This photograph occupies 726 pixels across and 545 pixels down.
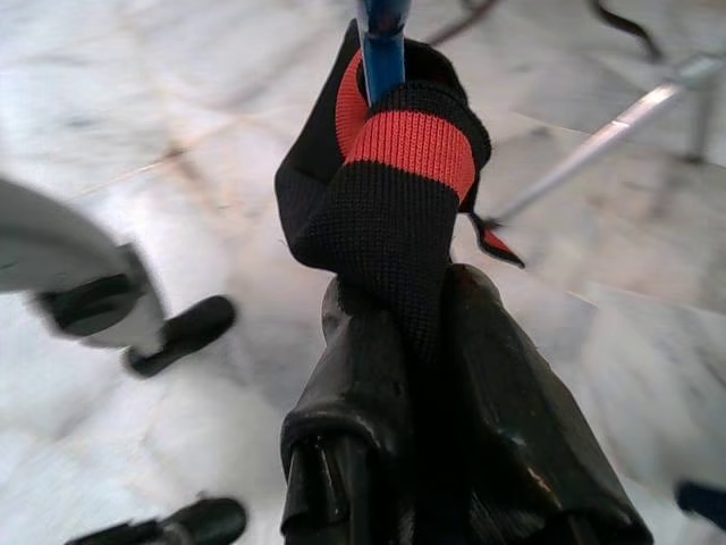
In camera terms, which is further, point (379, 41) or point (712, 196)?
point (712, 196)

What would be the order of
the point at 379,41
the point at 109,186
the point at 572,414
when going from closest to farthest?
the point at 572,414 → the point at 379,41 → the point at 109,186

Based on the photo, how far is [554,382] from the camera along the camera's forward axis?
0.061 m

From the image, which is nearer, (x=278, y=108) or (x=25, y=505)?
(x=25, y=505)

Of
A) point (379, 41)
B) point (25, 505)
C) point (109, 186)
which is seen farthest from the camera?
point (109, 186)

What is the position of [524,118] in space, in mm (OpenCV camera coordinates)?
(323, -301, 914)

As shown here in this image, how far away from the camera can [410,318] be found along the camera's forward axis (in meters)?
0.069

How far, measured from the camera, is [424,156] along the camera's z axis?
0.270 ft

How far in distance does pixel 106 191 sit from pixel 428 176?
3.037ft

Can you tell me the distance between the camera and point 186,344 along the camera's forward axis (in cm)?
73.1

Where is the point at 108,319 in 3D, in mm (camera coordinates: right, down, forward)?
(-246, 50, 431)

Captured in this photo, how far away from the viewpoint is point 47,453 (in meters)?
0.697

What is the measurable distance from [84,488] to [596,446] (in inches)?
32.80

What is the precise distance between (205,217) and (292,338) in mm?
283

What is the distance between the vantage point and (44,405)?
2.357 ft

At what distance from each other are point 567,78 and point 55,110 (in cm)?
105.6

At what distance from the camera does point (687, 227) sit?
863mm

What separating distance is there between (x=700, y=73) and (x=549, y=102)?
371mm

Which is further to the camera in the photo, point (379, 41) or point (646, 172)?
point (646, 172)

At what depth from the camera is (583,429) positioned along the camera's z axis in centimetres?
6.1

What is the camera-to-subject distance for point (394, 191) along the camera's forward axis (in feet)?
0.254

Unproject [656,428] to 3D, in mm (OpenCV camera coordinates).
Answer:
(494, 273, 766)

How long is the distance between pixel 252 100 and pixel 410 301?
3.118ft
